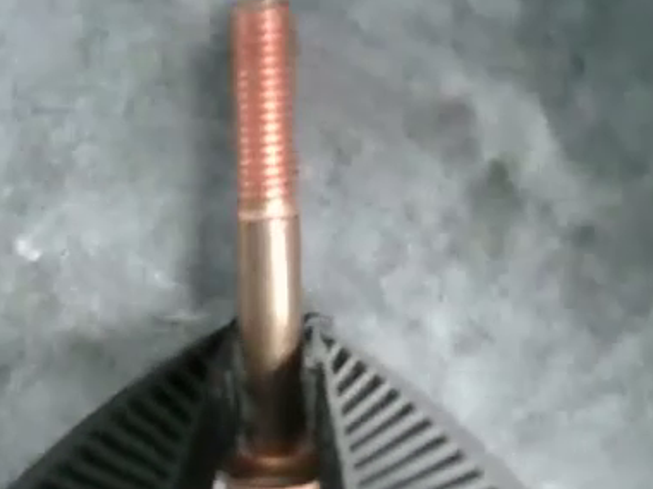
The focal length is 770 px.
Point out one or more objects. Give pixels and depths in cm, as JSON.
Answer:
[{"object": "copper bolt", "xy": [263, 198], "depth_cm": 11.8}]

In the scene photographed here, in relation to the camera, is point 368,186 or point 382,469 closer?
point 382,469

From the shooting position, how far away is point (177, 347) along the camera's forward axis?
0.447 ft

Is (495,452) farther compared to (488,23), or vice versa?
(495,452)

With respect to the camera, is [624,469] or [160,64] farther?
[624,469]

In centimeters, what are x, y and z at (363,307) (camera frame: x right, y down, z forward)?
(0.6, 1.1, 13.2)

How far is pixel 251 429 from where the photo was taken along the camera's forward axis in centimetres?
12.1

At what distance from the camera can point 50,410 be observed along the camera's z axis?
0.14 metres

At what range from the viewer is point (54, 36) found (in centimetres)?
11.8

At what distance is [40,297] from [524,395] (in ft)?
0.28

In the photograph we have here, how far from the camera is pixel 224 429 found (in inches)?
4.53

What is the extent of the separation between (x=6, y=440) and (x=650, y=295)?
0.12m

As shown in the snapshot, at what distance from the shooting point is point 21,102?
4.80 inches

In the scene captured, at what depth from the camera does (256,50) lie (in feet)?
0.38

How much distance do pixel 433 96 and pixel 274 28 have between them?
2.6 centimetres

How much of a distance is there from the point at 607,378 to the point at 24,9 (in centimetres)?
11.2

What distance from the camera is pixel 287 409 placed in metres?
0.12

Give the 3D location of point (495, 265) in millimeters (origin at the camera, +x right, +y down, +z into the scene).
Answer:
(28, 3, 128)
